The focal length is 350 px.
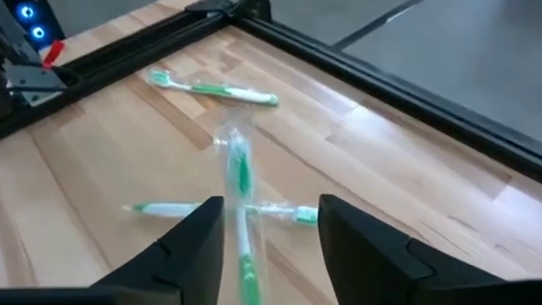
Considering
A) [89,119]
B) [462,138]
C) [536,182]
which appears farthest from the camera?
[89,119]

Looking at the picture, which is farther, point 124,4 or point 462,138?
point 124,4

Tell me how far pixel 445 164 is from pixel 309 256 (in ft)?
0.570

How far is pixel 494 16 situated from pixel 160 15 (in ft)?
7.536

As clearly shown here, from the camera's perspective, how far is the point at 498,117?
1622mm

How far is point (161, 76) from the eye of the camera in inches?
19.00

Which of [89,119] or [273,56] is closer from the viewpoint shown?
[89,119]

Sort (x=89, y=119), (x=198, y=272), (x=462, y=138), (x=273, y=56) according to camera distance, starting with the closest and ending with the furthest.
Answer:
(x=198, y=272) → (x=462, y=138) → (x=89, y=119) → (x=273, y=56)

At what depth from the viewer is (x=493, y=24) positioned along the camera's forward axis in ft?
7.063

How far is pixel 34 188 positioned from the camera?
363mm

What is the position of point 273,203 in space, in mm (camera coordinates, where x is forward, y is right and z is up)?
(340, 1, -49)

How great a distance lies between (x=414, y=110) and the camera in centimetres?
41.4

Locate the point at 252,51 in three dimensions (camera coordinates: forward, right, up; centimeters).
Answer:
(52.5, -2.9, 15.1)

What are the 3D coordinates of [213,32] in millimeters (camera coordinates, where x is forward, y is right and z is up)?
(568, -94, 195)

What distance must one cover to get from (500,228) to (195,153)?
0.299 meters

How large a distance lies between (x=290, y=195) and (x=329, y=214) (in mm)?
253

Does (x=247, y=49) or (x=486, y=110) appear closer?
(x=247, y=49)

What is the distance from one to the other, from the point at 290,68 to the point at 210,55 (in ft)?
0.410

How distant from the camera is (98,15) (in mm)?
2398

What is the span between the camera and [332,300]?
0.278 m

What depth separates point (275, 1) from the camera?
248.8 cm

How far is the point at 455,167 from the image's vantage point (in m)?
0.365

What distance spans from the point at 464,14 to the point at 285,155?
2363mm
